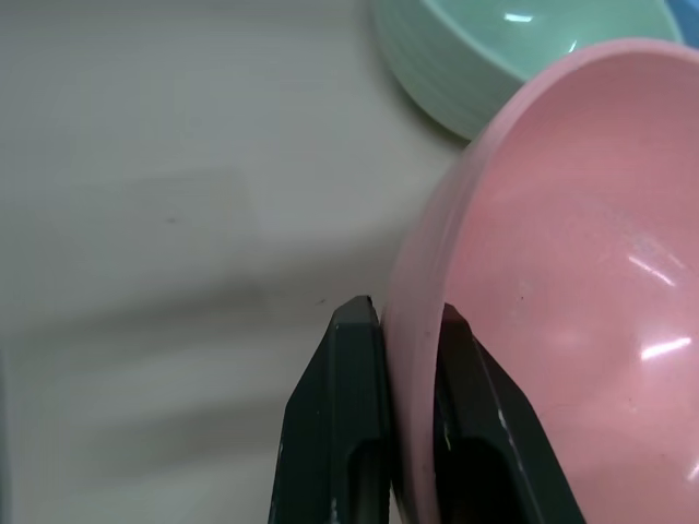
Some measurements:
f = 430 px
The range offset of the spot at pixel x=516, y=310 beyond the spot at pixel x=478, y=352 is 5.7 centimetres.
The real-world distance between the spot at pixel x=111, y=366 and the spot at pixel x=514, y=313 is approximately 12.2 centimetres.
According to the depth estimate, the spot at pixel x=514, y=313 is 12.8 centimetres from the camera.
